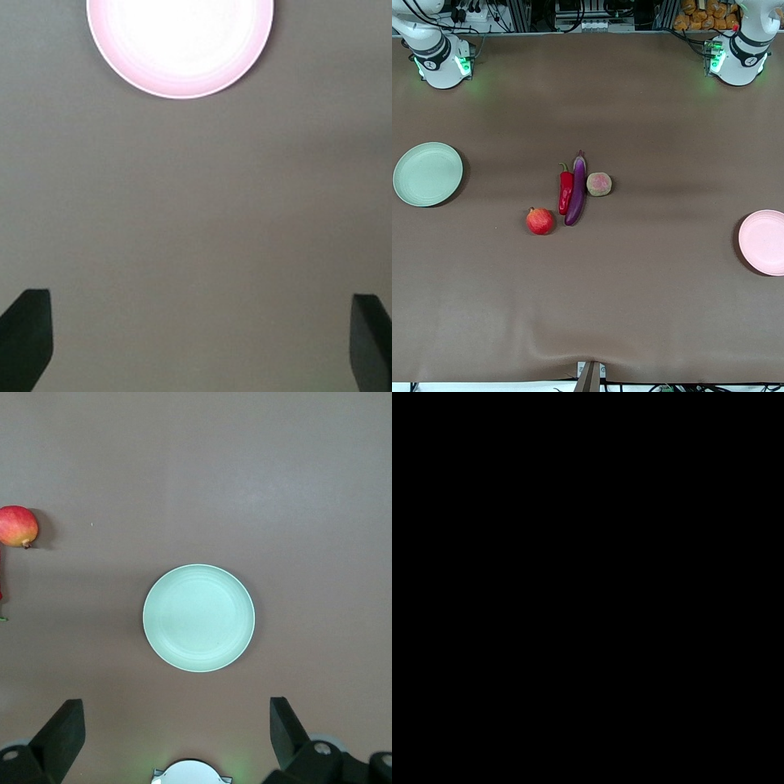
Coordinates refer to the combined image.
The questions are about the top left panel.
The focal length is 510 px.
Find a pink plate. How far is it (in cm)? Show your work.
Location: (179, 0)
Opposite edges: (87, 3), (274, 3)
Size in pixels = 274 - 87 = 187 px
Real size ≈ 20.0 cm
Depth = focal length · real size / size in pixels = 510 · 20.0 / 187 = 54.5 cm
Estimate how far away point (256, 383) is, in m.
0.657
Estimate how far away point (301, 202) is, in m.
0.605
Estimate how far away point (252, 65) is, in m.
0.571
